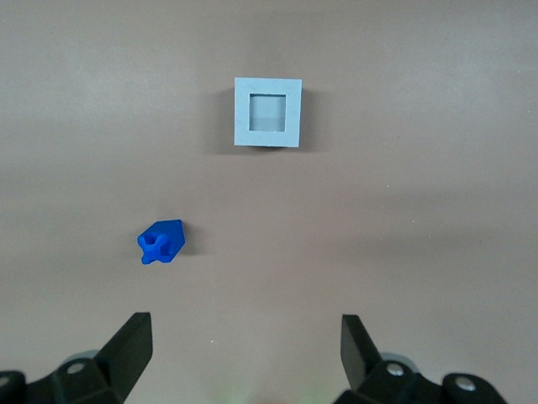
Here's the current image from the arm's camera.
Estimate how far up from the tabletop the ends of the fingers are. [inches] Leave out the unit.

15.7

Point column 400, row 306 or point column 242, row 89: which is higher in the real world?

point column 242, row 89

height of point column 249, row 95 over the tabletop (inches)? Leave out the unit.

3.1

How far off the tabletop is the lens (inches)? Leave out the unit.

21.2

